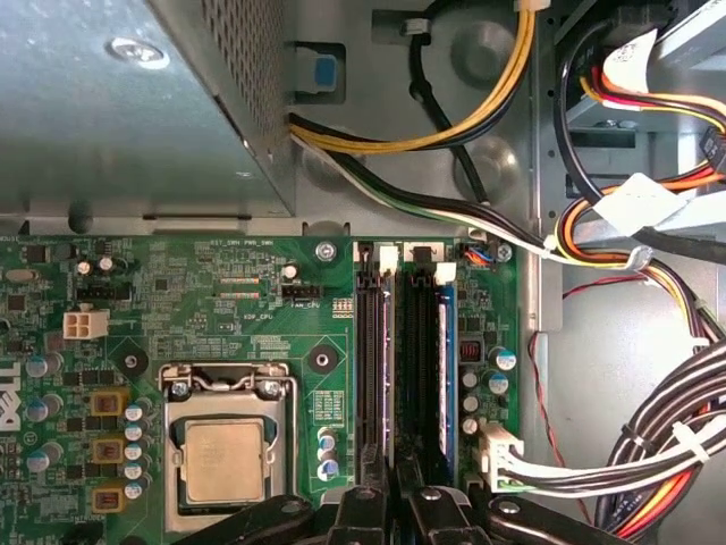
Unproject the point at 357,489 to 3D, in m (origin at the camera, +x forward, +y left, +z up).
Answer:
(0.110, 0.001, -0.052)

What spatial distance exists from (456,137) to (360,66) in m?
0.072

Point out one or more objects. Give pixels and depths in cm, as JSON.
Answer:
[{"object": "green motherboard", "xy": [228, 295], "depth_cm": 17.9}, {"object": "processor socket", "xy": [224, 455], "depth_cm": 17.3}, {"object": "blue label", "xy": [452, 377], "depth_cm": 15.9}]

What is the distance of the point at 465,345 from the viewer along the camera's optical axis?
180 mm

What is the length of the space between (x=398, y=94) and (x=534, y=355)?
5.06 inches

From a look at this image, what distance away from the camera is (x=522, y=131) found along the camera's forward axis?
19.8cm

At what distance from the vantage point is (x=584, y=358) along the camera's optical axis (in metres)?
0.204

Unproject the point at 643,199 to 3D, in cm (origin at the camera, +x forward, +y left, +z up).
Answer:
(11.2, -7.1, 2.0)

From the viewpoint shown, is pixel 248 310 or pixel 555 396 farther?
pixel 555 396

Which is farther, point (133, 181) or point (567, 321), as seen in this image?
point (567, 321)

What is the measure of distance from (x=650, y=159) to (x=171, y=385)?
0.224 m

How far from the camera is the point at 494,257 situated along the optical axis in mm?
184

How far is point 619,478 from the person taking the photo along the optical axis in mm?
136

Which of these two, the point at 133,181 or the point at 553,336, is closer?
the point at 133,181

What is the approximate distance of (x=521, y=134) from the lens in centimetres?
19.8

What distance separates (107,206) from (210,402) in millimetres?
82

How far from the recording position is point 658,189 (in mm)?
107

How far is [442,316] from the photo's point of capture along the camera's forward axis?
165 mm
